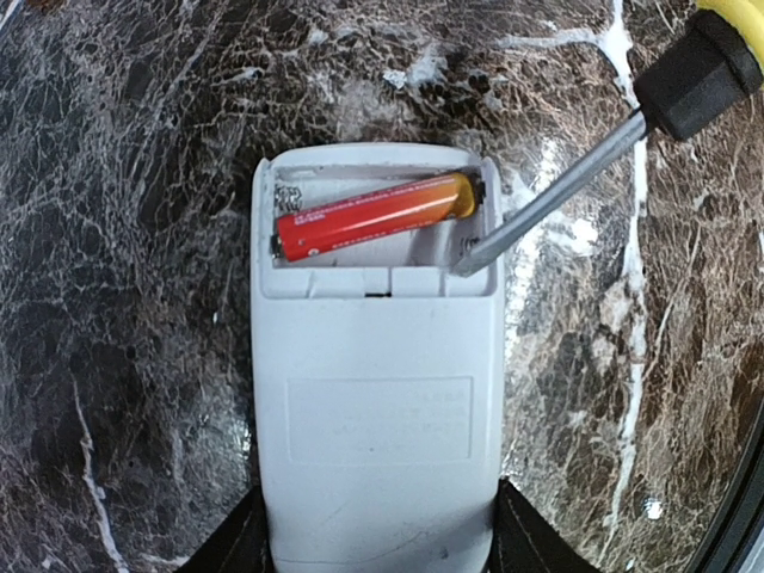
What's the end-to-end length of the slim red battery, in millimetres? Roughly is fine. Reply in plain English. The physical length of the slim red battery comes to roughly 48 millimeters.
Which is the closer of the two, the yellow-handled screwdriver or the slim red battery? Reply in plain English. Measured from the camera, the closer of the yellow-handled screwdriver and the slim red battery is the yellow-handled screwdriver.
